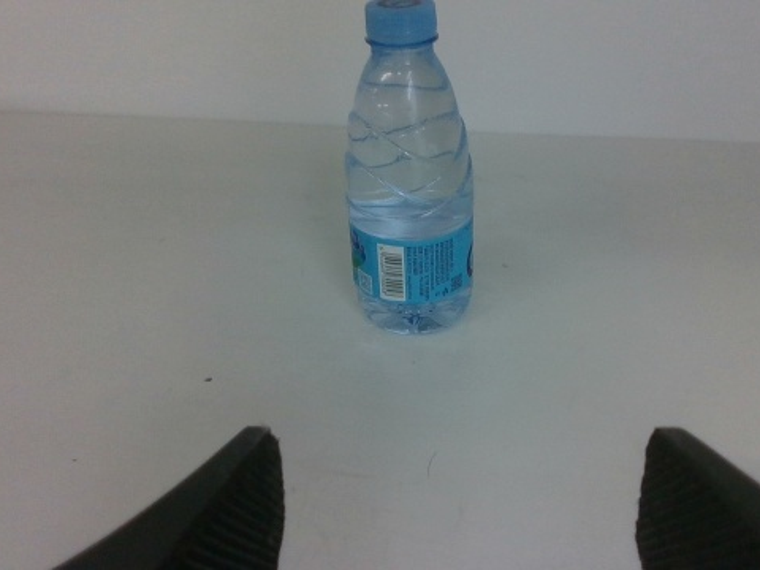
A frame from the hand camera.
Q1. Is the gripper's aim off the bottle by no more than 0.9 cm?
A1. no

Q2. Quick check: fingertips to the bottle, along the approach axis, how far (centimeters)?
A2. 23.2 cm

